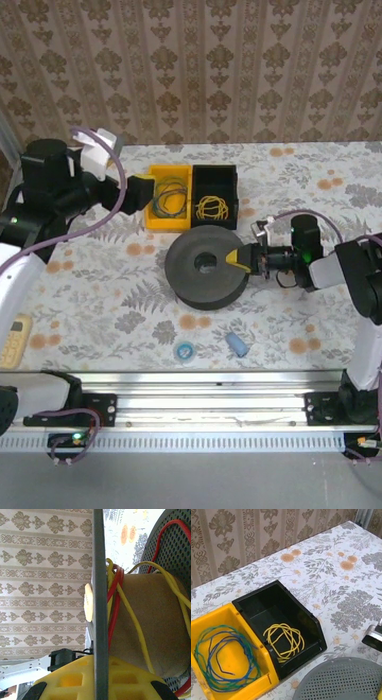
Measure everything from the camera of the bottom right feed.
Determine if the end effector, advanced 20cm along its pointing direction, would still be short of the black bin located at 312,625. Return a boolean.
True
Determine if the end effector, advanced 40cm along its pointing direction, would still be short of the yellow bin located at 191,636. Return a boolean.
False
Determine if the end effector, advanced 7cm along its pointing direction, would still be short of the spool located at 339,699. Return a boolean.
True
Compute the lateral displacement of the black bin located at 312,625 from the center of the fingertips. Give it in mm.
72mm right, approximately.
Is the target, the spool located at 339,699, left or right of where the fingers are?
Confirmed: right.
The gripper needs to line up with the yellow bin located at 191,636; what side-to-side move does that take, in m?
From here, 0.169m left.
